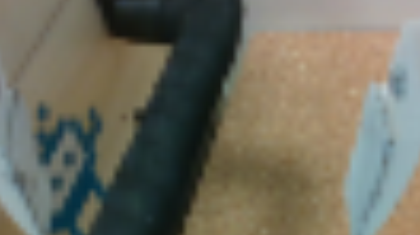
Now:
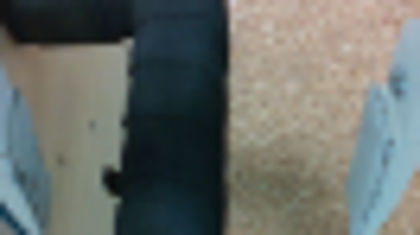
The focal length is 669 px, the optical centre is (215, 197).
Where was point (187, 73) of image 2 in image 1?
[196, 64]
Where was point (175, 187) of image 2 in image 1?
[169, 121]
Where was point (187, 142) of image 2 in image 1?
[184, 100]
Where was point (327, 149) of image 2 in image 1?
[318, 157]
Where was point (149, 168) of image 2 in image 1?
[159, 110]
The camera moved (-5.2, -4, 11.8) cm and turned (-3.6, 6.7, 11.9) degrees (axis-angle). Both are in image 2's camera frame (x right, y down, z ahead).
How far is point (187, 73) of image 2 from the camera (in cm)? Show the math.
Match in image 1: (196, 64)
Lens distortion: small
Corrected for the turn = (196, 64) rotated by (3.6, -6.7, -11.9) degrees = (84, 33)
Shift in x = 84 - 187 = -103 px
Pixels from centre = 84 - 215 = -131 px
Depth = (focal length * move right - pixels from centre * move ahead) / shift = (669 * (-5.2) - (-131) * 11.8) / (-103) = (-3478.8 - (-1545.8)) / (-103) = -1933 / (-103) = 18.8 cm
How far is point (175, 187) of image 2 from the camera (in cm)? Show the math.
Match in image 1: (169, 121)
Lens distortion: small
Corrected for the turn = (169, 121) rotated by (3.6, -6.7, -11.9) degrees = (70, 96)
Shift in x = 70 - 175 = -105 px
Pixels from centre = 70 - 215 = -145 px
Depth = (focal length * move right - pixels from centre * move ahead) / shift = (669 * (-5.2) - (-145) * 11.8) / (-105) = (-3478.8 - (-1711)) / (-105) = -1767.8 / (-105) = 16.8 cm
